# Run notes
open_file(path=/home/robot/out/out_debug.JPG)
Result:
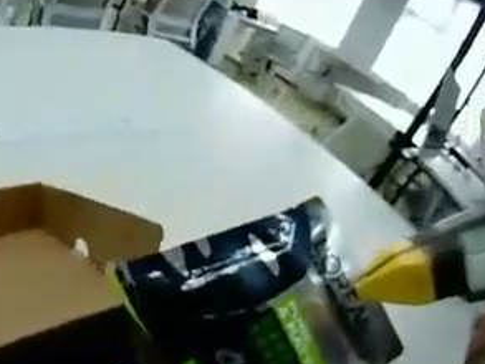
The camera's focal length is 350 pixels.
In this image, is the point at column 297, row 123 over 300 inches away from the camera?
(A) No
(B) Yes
(A)
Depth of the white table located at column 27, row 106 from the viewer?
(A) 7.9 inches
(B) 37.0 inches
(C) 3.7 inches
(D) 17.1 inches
(D)
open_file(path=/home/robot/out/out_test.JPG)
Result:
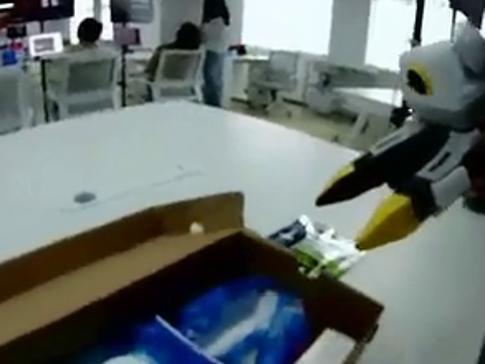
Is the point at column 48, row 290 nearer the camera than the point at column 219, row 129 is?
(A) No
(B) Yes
(B)
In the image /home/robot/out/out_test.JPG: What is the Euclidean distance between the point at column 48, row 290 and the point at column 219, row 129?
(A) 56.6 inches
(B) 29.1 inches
(B)
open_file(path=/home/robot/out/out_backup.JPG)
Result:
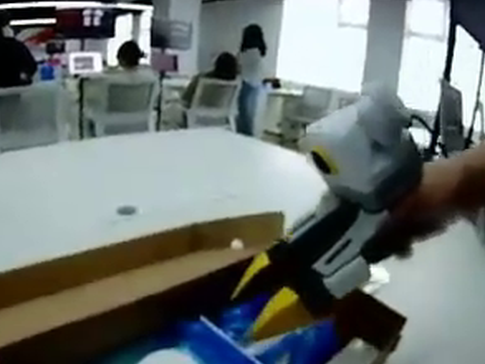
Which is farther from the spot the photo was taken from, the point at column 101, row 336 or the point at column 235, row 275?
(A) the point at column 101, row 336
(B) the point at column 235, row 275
(B)
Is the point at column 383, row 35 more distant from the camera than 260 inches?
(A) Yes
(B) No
(B)
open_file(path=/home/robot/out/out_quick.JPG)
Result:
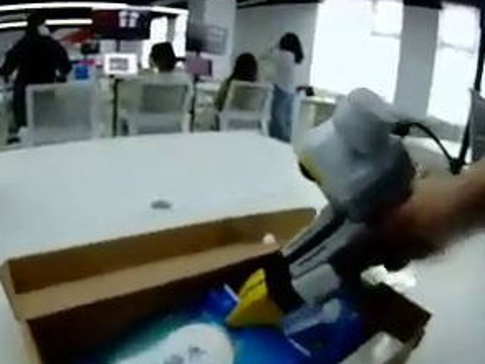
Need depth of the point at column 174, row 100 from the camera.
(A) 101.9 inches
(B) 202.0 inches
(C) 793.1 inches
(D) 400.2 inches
(A)
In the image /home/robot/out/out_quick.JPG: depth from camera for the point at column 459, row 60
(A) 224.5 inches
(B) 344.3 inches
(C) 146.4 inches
(C)
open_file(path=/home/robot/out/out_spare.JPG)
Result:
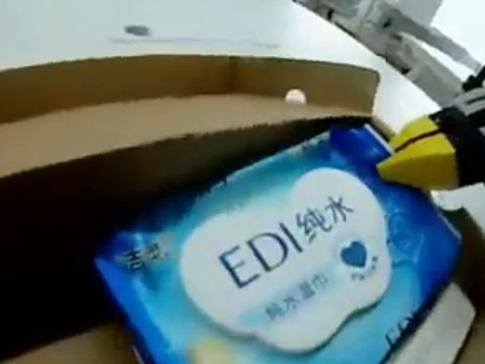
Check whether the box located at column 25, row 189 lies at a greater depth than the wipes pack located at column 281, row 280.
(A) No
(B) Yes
(A)
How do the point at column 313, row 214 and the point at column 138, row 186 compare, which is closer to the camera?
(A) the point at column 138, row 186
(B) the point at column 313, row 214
(A)
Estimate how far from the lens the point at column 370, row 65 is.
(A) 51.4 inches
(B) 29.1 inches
(B)
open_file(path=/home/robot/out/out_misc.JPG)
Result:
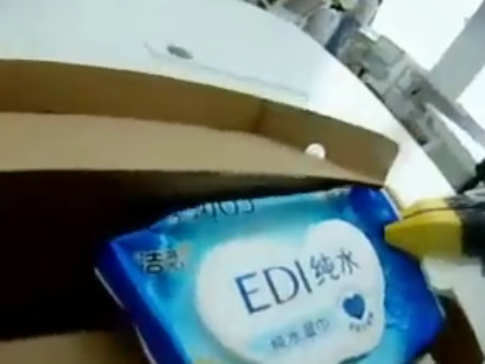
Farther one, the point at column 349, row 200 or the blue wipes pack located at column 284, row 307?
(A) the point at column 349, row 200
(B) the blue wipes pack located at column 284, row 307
(A)
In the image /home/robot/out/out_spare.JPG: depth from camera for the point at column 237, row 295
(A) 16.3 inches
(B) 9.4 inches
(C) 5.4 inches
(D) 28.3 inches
(C)
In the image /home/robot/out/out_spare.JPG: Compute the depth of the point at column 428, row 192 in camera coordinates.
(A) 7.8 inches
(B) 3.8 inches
(A)
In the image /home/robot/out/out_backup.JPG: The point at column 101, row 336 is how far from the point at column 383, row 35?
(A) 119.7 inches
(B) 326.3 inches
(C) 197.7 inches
(C)
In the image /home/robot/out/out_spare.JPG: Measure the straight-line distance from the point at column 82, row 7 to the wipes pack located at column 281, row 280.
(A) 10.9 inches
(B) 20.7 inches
(B)
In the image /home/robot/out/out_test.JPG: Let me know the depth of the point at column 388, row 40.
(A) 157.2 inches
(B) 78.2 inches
(A)
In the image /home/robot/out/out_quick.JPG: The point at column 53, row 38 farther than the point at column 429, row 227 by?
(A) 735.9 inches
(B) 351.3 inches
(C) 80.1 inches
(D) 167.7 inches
(C)
